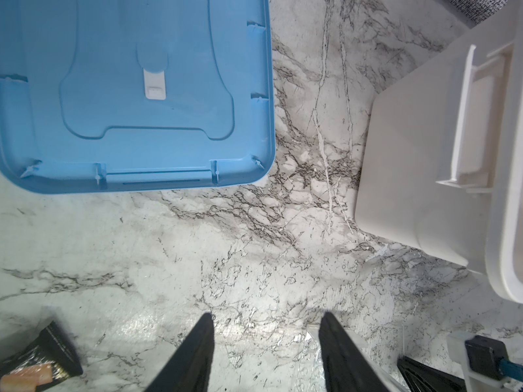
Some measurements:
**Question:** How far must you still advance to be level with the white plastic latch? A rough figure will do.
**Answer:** 187 millimetres

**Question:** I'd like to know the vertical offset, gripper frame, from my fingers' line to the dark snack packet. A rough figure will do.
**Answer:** Down 110 millimetres

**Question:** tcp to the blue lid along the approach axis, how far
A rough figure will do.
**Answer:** 175 millimetres

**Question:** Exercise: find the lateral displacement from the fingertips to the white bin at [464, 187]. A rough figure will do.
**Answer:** Right 156 millimetres

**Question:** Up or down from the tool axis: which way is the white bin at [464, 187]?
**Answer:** Up

